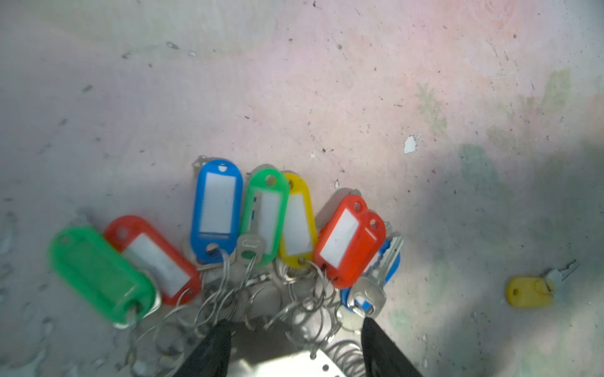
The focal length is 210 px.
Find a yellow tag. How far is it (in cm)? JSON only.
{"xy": [527, 292], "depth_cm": 16.4}
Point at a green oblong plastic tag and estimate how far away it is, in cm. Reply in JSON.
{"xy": [116, 288], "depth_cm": 9.2}
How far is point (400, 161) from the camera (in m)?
0.141
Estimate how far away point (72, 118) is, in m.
0.095
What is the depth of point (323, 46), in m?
0.128
